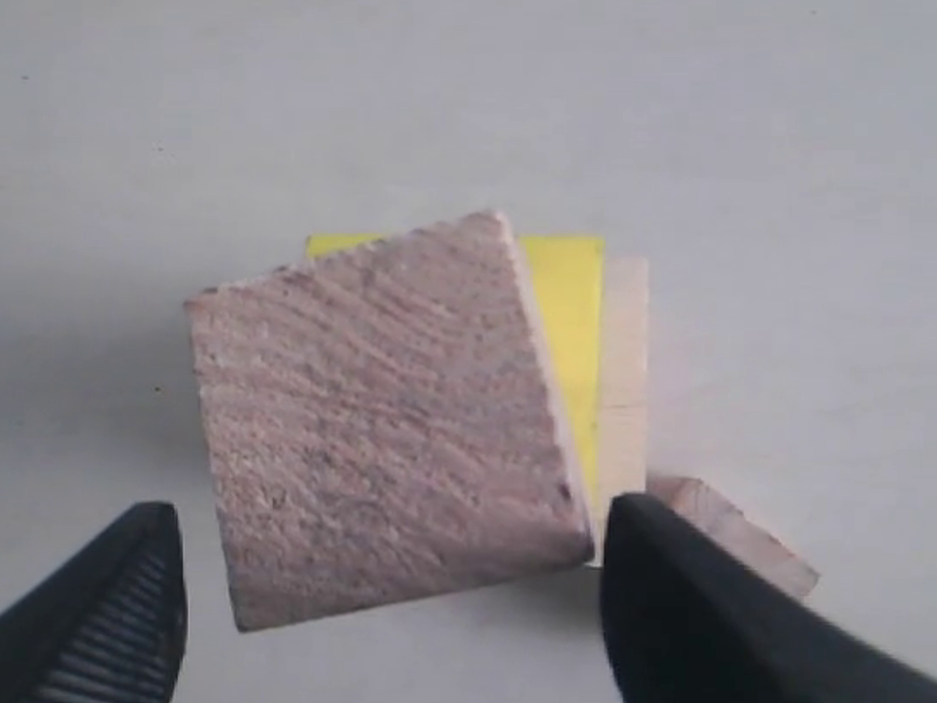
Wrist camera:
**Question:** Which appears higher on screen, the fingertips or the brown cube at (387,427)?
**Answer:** the brown cube at (387,427)

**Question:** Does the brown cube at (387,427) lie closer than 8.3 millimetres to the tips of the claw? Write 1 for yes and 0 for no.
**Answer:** 0

